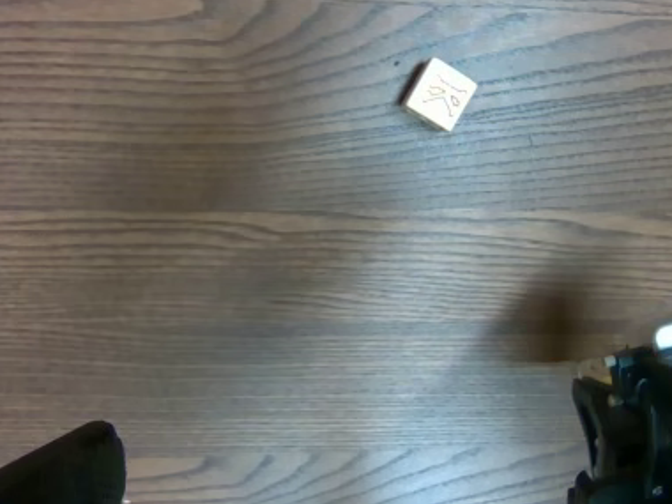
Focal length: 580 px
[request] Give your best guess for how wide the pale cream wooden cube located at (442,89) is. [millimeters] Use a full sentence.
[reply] The span of the pale cream wooden cube located at (442,89) from edge to edge is 30 millimeters.
